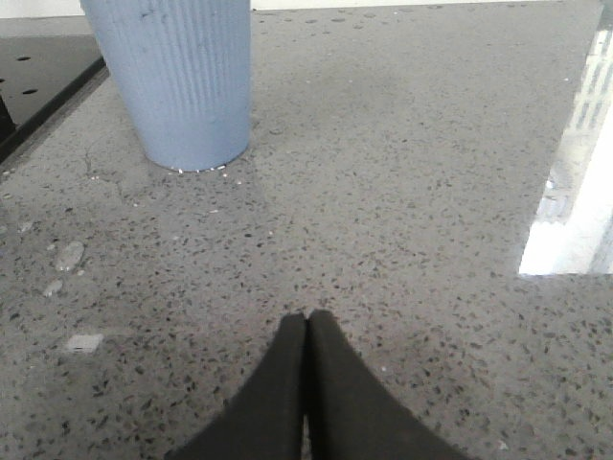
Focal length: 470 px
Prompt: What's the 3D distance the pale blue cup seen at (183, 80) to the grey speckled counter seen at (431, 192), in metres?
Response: The distance is about 0.124 metres.

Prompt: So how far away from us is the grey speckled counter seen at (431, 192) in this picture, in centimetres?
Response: Roughly 22.4 centimetres from the viewpoint.

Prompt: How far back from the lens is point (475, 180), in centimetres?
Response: It's about 23.0 centimetres away.

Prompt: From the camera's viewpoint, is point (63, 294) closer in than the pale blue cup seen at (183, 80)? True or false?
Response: True.

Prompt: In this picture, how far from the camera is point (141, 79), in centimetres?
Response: Looks like 20.7 centimetres.

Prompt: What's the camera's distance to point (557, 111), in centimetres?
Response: Around 28.9 centimetres.

